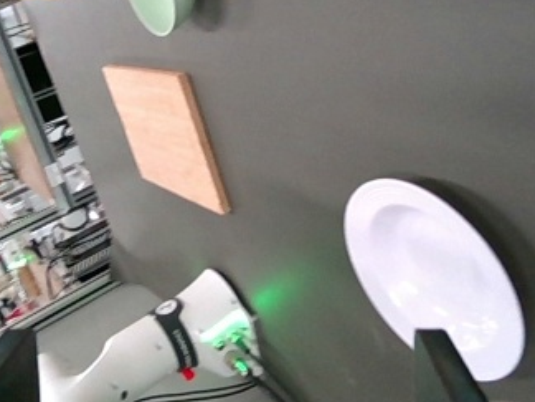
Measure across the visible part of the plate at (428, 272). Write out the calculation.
Real size ~ 21.7 cm
Opposite edges: (352, 197), (517, 363)
Apparent size = sqrt((517 - 352)**2 + (363 - 197)**2) = 234 px
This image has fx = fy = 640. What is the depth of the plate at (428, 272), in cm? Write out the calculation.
Distance from the camera = focal length * real size / apparent size = 640 * 21.7 / 234 = 59.4 cm
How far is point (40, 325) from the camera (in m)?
1.63
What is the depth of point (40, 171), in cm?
231.8
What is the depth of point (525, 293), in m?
0.56
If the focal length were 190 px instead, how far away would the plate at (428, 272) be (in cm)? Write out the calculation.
Distance from the camera = focal length * real size / apparent size = 190 * 21.7 / 234 = 17.6 cm
